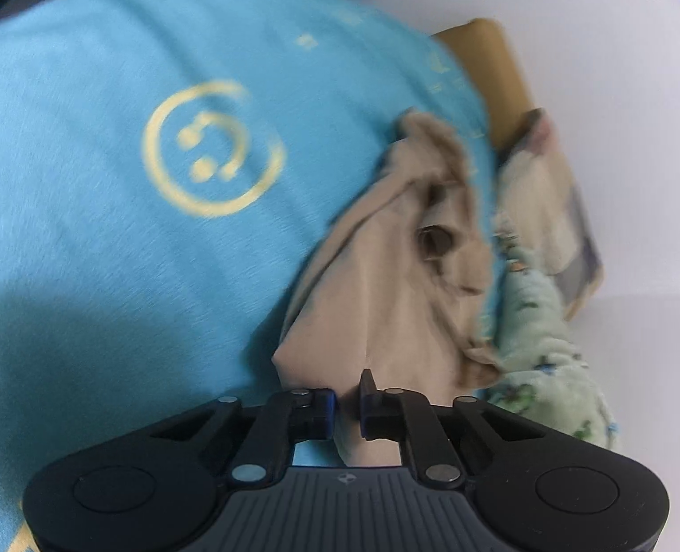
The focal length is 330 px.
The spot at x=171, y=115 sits 12.9 centimetres from the camera.
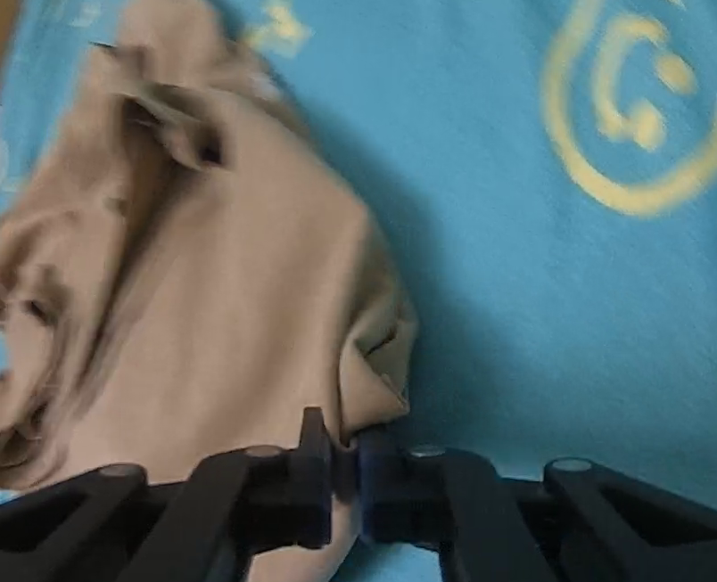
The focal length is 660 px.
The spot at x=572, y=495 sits 8.3 centimetres from the camera.
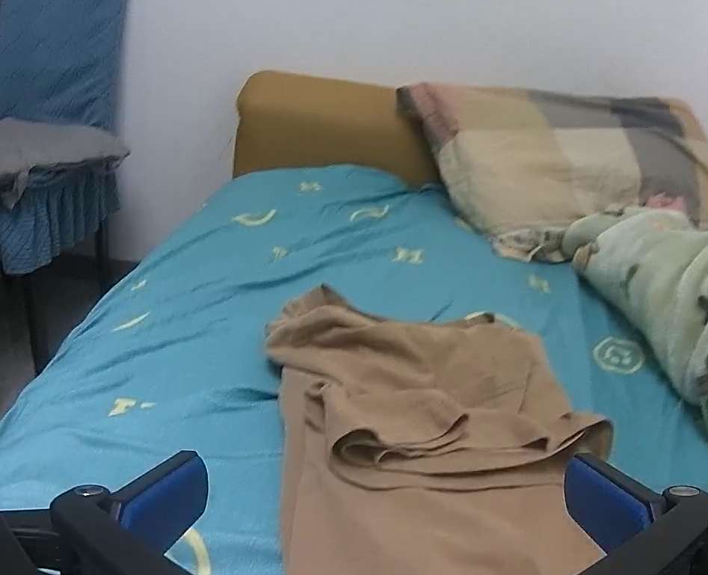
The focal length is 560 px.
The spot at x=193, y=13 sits 109.9 centimetres from the camera.
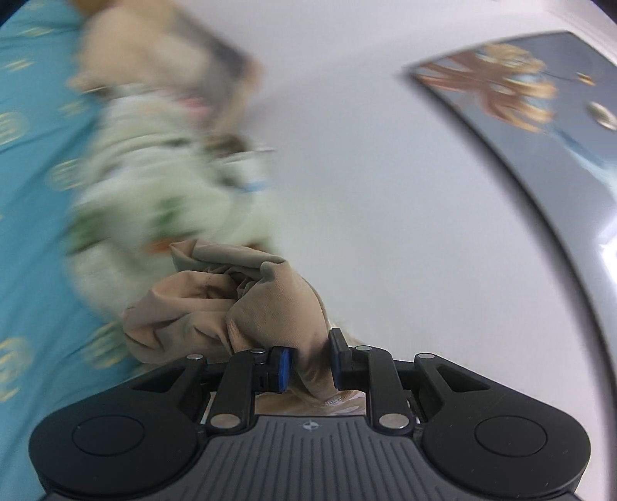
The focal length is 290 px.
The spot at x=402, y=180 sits 67.4 centimetres from the camera.
